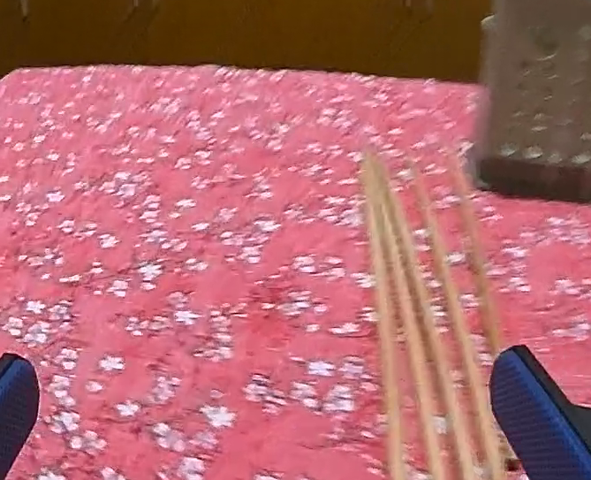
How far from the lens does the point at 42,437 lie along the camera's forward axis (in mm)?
194

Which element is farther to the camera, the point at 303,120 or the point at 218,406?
the point at 303,120

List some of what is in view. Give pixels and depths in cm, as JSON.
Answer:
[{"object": "perforated holder", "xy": [575, 85], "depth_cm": 29.9}, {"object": "red floral desk", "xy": [135, 243], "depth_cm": 30.0}]

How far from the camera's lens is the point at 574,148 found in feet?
1.07

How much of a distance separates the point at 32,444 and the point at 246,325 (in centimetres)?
11.2

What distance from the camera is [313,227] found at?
1.036 feet

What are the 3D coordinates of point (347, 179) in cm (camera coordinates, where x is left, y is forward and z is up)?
(-3.5, 36.0, 4.0)

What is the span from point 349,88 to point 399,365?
319 mm

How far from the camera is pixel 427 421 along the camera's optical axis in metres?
0.21

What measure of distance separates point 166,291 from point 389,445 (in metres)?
0.13

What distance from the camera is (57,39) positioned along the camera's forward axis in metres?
1.46

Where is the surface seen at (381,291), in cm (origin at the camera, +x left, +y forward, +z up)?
(-4.3, 27.0, -2.6)

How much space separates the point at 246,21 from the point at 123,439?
4.597 ft

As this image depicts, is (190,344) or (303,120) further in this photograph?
(303,120)

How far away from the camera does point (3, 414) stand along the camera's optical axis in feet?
0.30

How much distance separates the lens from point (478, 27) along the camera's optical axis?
4.541ft

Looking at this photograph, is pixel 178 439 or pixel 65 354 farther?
pixel 65 354

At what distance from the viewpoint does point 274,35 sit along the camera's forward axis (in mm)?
1440
